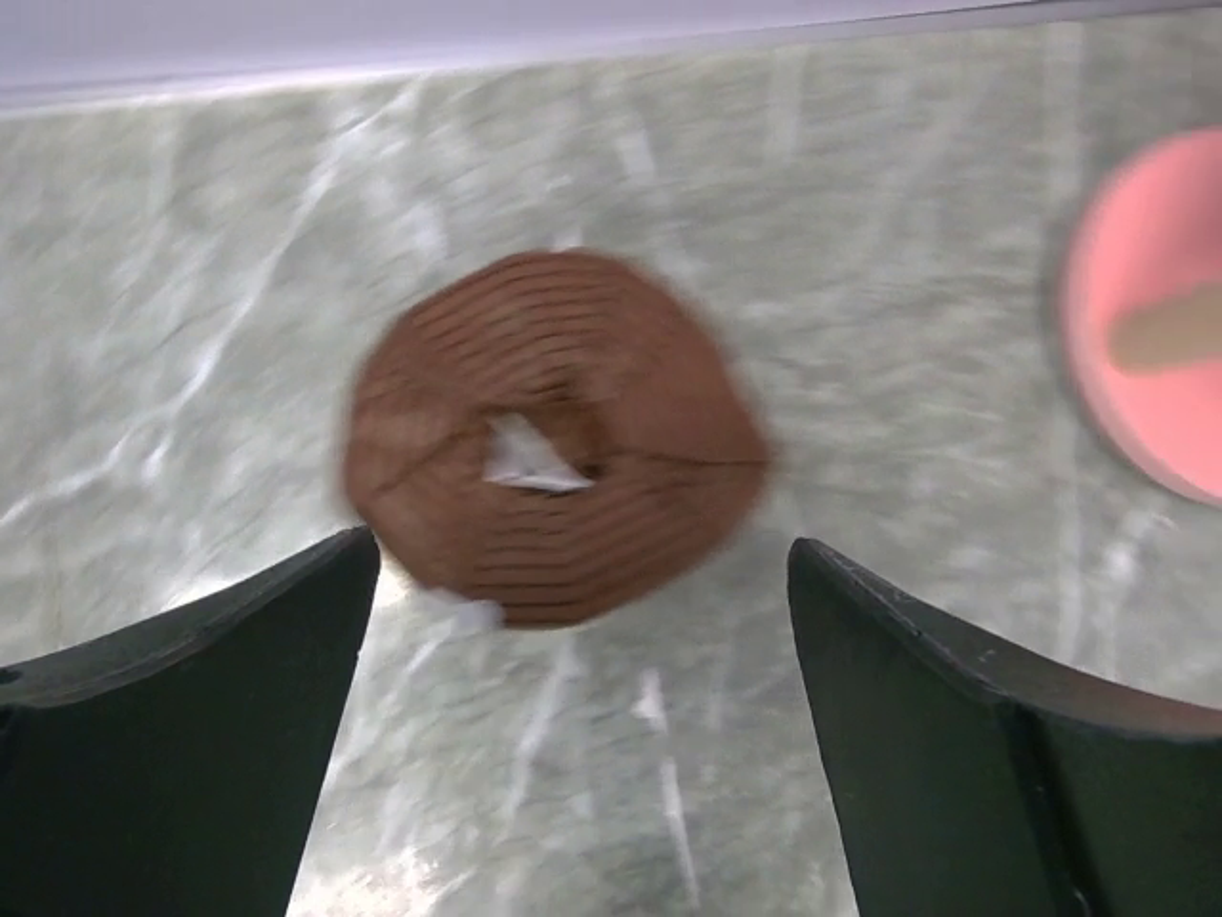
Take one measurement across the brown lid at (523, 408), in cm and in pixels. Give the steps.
Real size: about 10.0 cm
Opposite edges: (456, 282), (627, 600)
Size in pixels = sqrt((627 - 456)^2 + (600 - 282)^2) = 361 px
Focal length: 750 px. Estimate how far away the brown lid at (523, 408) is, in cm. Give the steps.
Depth = focal length * real size / size in pixels = 750 * 10.0 / 361 = 20.8 cm
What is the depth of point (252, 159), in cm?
31.3
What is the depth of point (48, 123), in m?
0.30
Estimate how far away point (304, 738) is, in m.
0.12
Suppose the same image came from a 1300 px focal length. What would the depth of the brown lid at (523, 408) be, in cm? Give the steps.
Depth = focal length * real size / size in pixels = 1300 * 10.0 / 361 = 36.0 cm
